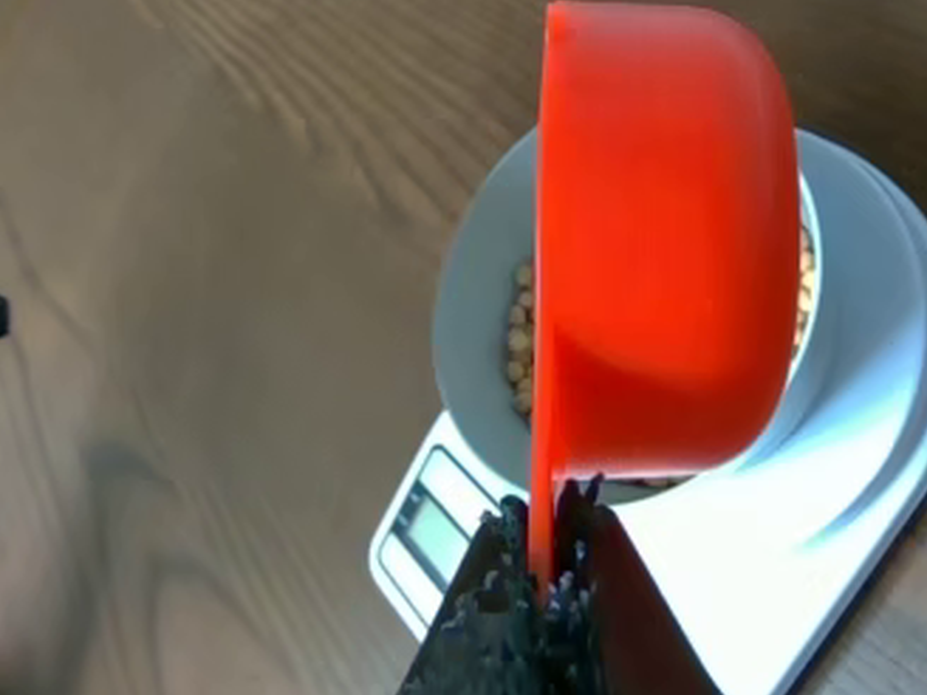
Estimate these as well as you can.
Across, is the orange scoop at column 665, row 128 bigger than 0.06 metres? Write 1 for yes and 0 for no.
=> 0
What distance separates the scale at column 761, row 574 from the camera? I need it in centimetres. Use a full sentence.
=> The z-distance from the camera to the scale at column 761, row 574 is 25.7 centimetres.
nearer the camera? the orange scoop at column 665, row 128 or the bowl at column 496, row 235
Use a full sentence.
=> When the orange scoop at column 665, row 128 and the bowl at column 496, row 235 are compared by distance to the camera, the closer is the orange scoop.
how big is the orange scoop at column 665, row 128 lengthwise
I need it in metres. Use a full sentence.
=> Tip to tip, the orange scoop at column 665, row 128 measures about 0.055 metres.
